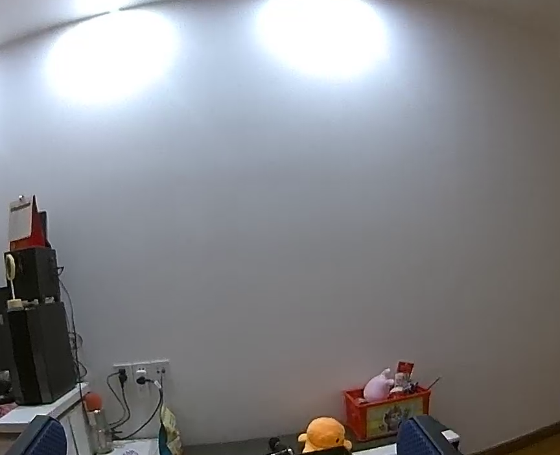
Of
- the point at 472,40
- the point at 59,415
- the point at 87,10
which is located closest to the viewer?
the point at 59,415

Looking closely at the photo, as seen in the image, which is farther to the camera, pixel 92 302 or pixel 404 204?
pixel 404 204

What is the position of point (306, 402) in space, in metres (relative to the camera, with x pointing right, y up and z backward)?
(0.127, -0.734, -1.575)

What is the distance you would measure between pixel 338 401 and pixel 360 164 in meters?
1.043

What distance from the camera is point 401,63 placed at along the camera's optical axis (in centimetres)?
189.6

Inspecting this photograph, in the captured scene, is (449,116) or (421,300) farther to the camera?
(449,116)

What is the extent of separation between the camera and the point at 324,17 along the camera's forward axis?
1882 millimetres

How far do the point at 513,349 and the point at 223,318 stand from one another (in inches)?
58.62

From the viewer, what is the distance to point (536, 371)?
175.8cm

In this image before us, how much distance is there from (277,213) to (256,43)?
0.856m

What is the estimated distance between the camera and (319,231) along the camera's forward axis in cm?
169.4

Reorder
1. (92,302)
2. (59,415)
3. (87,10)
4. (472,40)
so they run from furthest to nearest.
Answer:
(472,40), (87,10), (92,302), (59,415)

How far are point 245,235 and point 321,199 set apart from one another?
36.2 cm

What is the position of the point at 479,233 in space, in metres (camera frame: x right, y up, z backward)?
(0.993, 0.012, -1.811)

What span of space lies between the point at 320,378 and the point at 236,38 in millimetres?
1616

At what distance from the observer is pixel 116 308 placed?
60.33 inches

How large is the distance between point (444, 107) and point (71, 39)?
191.9cm

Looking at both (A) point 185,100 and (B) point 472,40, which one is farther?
(B) point 472,40

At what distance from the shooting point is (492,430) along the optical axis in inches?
65.97

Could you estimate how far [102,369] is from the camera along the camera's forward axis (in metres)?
1.483

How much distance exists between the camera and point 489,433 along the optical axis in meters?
1.671

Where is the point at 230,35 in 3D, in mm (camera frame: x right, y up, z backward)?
(-210, 951, -1796)

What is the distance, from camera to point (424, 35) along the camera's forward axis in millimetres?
1954
